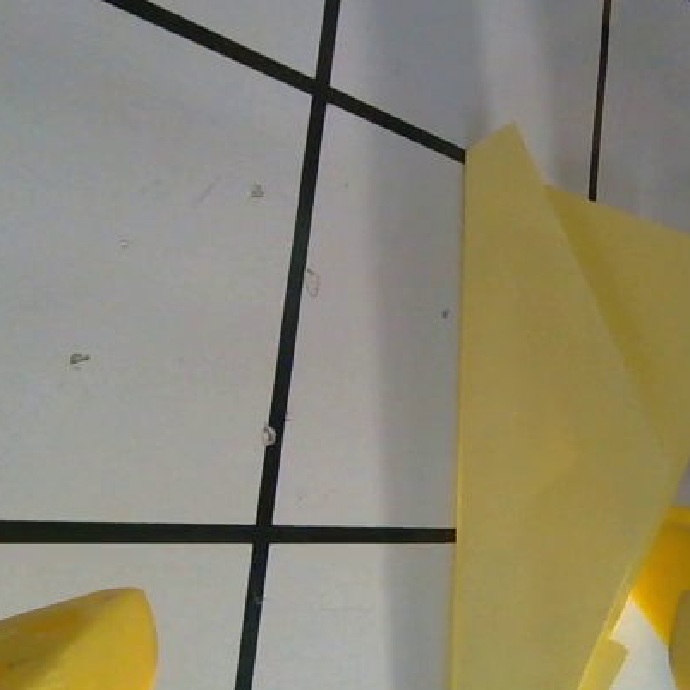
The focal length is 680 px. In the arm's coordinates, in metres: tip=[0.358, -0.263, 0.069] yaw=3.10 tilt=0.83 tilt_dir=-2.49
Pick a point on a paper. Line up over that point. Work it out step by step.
Paper: at (577, 440)
Where the gripper would land: (223, 547)
Offset right in the picture ≈ 0.083 m
Offset up in the picture ≈ 0.020 m
Picture right, in the arm's axes = (cos(yaw), sin(yaw)) = (cos(3.10), sin(3.10)) = (-0.999, 0.042)
Picture up, in the arm's axes = (-sin(yaw), cos(yaw)) = (-0.042, -0.999)
Move = offset right · picture right + offset up · picture up = 0.083 · (-0.999, 0.042) + 0.020 · (-0.042, -0.999) = (-0.084, -0.016) m
Target = tip + move = (0.358, -0.263) + (-0.084, -0.016) = (0.274, -0.279) m
Distance to move = √((-0.084)² + (-0.016)²) = 0.086 m
Lined up before moving (within 0.02 m)? 0.086 ≥ 0.02, so no
